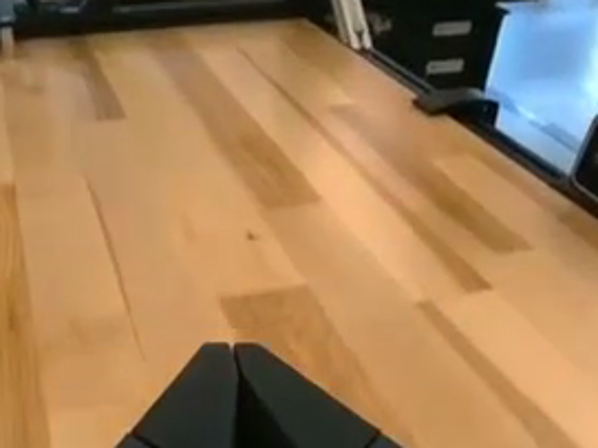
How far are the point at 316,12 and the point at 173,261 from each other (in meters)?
0.492

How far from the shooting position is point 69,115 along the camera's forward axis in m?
0.541

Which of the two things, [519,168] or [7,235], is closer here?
[7,235]

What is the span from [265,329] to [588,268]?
0.609 feet

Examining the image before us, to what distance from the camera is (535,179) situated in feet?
1.644

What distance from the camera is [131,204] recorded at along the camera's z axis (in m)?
0.432

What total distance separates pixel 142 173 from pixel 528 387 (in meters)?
0.267

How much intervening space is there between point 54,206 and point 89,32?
0.362 metres

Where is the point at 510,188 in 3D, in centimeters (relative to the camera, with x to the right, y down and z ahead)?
(13.2, -2.2, 49.0)

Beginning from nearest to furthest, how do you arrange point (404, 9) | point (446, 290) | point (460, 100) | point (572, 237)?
1. point (446, 290)
2. point (572, 237)
3. point (460, 100)
4. point (404, 9)

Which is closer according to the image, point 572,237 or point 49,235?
point 49,235

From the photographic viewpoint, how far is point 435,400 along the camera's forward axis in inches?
12.41

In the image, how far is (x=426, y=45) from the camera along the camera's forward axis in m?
0.872

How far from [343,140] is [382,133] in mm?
34

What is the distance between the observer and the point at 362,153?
0.519 meters

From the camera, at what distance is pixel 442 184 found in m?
0.487

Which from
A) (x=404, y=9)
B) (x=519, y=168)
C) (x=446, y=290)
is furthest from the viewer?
(x=404, y=9)

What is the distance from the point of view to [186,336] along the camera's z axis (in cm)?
33.3

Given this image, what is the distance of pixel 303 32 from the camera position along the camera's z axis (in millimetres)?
763

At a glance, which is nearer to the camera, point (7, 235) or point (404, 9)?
point (7, 235)

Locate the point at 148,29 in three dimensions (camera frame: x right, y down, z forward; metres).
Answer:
(-0.157, -0.202, 0.738)

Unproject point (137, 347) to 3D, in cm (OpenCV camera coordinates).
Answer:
(-7.5, 5.7, 32.3)

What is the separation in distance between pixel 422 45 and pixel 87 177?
0.525 meters
